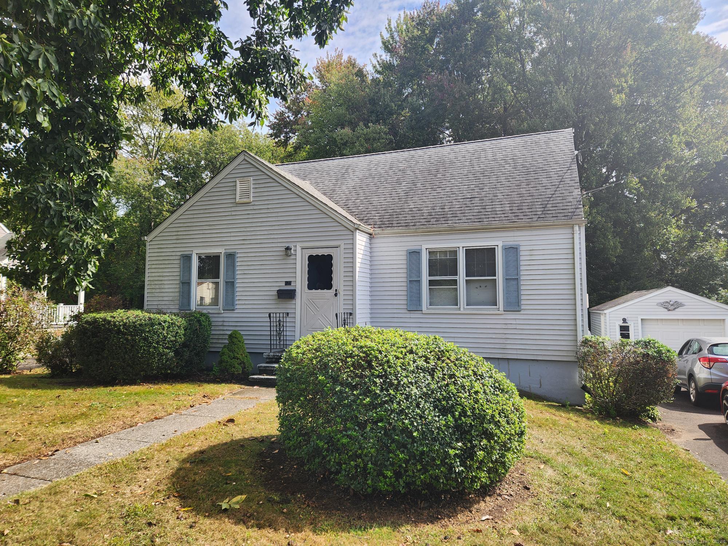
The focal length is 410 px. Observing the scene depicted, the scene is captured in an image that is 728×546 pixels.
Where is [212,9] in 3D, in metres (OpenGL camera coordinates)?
(-2.66, 4.62, -7.19)

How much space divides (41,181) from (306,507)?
17.3 feet

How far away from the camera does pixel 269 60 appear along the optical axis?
743cm

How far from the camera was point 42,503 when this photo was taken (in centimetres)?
354

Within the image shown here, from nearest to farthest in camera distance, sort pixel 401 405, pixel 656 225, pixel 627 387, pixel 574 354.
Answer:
pixel 401 405
pixel 627 387
pixel 574 354
pixel 656 225

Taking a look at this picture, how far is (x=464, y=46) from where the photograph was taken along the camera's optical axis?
25.8 meters

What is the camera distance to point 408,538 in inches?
127

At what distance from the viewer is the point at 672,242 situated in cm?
2219

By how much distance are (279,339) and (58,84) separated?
21.9 ft

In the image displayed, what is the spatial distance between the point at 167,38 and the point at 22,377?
8.37 meters

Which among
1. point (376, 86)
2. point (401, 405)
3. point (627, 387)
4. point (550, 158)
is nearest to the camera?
point (401, 405)

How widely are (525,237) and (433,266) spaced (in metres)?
2.32

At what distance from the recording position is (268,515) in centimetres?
344

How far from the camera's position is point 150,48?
8.77m

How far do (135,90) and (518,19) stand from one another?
25287mm

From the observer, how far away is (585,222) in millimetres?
9453

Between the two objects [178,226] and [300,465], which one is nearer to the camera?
[300,465]

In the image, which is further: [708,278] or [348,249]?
[708,278]

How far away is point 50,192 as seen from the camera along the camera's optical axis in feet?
17.6

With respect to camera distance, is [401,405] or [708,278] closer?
[401,405]

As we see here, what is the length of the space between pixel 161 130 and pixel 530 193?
2294cm

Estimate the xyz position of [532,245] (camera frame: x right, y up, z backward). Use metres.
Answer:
(4.04, 0.66, -9.82)

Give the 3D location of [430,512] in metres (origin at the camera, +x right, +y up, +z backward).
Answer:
(0.59, -2.12, -3.62)
